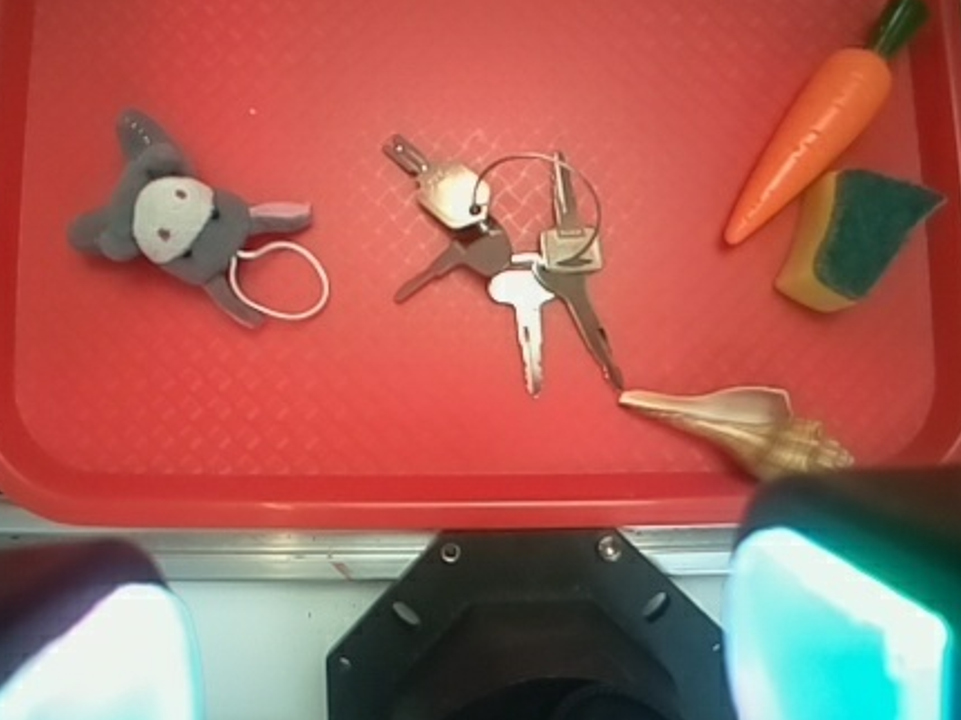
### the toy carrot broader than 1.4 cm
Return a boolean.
True

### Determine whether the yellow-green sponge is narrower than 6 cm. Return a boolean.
True

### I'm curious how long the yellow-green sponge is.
6.1 cm.

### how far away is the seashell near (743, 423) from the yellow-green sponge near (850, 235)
8.4 cm.

